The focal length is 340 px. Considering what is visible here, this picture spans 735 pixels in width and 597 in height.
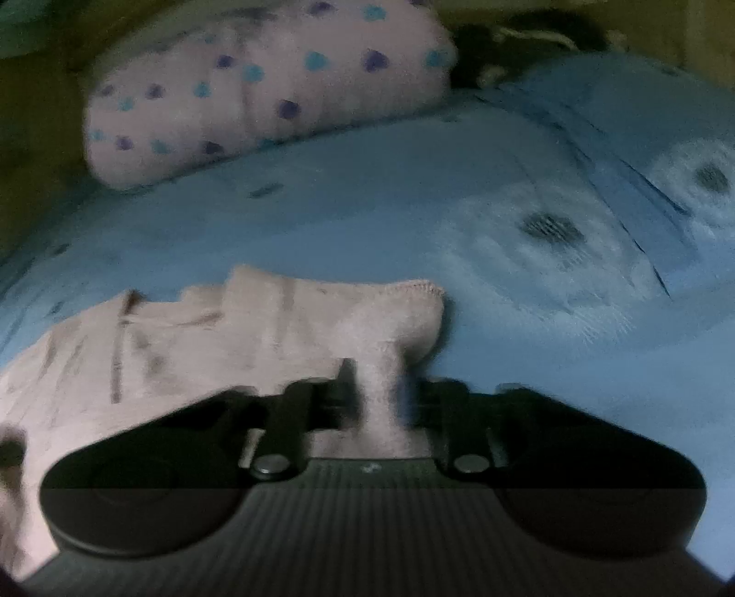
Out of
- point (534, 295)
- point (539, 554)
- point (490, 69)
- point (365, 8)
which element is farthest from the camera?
point (490, 69)

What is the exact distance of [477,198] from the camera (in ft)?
0.963

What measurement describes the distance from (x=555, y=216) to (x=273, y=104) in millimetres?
530

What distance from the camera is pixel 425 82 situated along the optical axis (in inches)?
21.25

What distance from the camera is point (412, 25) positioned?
46.5cm

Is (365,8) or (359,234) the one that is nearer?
(359,234)

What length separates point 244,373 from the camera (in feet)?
0.584

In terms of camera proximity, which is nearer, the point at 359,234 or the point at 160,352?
the point at 160,352

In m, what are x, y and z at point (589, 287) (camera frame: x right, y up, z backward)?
(0.133, -0.001, -0.180)

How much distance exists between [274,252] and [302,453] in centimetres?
25.1

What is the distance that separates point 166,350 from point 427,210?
241mm

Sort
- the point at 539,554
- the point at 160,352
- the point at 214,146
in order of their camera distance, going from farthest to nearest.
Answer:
the point at 214,146 > the point at 160,352 > the point at 539,554

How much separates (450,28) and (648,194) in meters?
0.996

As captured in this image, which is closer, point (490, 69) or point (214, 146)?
point (214, 146)

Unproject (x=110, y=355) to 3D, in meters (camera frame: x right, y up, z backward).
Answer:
(-0.221, -0.059, -0.221)

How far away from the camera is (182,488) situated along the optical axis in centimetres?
4.4

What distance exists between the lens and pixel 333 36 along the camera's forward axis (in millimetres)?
478

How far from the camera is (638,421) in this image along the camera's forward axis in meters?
0.111

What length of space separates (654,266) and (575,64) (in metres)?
0.521

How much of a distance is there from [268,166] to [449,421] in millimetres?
565

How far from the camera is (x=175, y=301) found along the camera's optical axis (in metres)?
0.277

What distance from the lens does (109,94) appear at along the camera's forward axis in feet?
1.727

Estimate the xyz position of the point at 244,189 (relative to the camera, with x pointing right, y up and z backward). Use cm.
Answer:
(-19.8, 14.8, -48.4)
